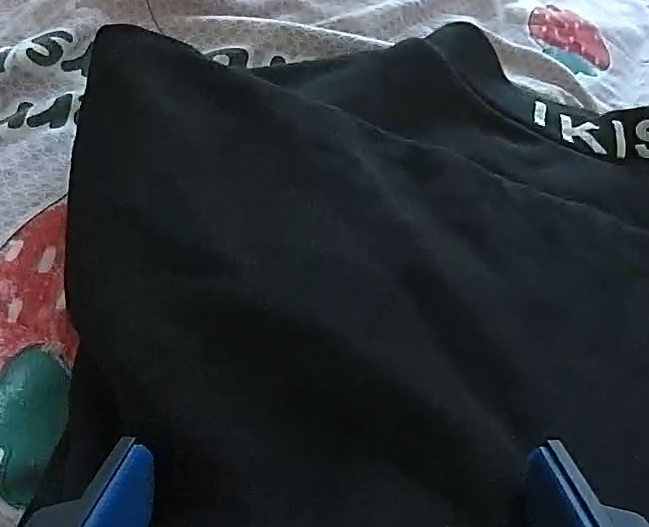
- the spot at [167, 306] distance from viewpoint: 129mm
- camera depth of the black sweater at [386, 282]: 144mm
- real distance the black sweater at [386, 282] to the spot at [423, 259]: 15mm
- distant one of the spot at [624, 425], the spot at [608, 57]: The spot at [608, 57]
- depth of the spot at [423, 259]: 154mm
- viewer distance to the spot at [76, 269]: 134mm
- the spot at [99, 384] distance to camera: 124mm
- the spot at [608, 57]–the spot at [624, 425] distance: 263mm
